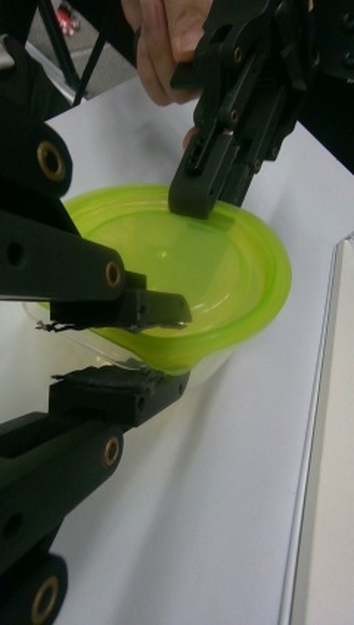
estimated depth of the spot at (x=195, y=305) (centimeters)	12
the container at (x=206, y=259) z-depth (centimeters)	14
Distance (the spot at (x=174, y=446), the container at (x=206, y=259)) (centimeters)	10
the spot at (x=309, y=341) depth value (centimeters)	26
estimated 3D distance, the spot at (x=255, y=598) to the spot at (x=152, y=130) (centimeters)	33
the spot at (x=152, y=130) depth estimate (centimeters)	28
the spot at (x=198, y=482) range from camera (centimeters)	17
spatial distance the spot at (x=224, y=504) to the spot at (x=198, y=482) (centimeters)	2
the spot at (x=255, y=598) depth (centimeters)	16
